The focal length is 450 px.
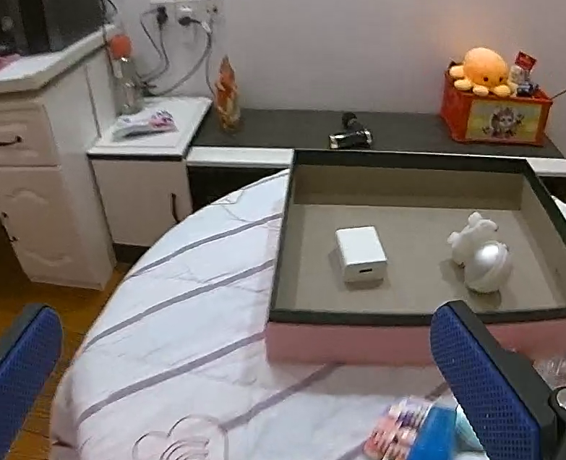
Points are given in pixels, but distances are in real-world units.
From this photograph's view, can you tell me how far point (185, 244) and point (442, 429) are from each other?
30.4 cm

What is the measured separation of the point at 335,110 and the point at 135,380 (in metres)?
1.307

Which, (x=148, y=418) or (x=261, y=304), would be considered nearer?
(x=148, y=418)

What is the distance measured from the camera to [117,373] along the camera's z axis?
0.320 m

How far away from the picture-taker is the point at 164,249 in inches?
17.46

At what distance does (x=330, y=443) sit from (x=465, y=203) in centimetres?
32.5

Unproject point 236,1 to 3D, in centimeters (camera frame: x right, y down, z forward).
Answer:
(-14.0, -71.9, 127.2)

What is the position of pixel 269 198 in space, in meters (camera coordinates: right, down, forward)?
(-0.016, -0.036, 0.514)

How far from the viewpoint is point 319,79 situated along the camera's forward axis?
141.6 cm

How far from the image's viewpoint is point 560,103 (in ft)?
4.556

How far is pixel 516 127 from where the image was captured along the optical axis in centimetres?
124.1

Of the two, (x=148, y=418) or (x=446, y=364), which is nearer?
(x=446, y=364)

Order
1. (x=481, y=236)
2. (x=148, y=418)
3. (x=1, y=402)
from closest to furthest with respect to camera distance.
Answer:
(x=1, y=402) → (x=148, y=418) → (x=481, y=236)

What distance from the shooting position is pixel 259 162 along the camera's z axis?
1.199 metres

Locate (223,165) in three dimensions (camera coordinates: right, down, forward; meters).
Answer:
(-0.162, -0.175, 1.209)

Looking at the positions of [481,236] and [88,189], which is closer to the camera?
[481,236]

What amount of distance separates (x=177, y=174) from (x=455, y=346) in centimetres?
118.9

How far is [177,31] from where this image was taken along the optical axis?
132.6cm

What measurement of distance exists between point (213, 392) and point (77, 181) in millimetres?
1037

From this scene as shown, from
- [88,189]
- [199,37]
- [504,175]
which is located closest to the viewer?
[504,175]

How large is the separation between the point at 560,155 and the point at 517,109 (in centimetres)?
21.6

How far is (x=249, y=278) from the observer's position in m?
0.409

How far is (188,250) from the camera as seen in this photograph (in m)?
0.440
